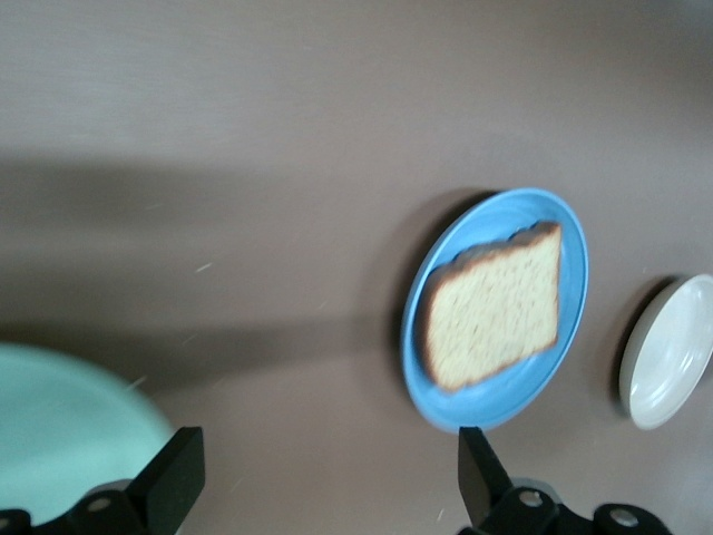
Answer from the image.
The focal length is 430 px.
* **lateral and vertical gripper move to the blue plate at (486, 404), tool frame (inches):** right 4.7 and down 2.8
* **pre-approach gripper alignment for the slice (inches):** right 4.2 and up 0.8
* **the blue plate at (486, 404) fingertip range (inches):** 9.8
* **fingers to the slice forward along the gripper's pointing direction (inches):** 6.5
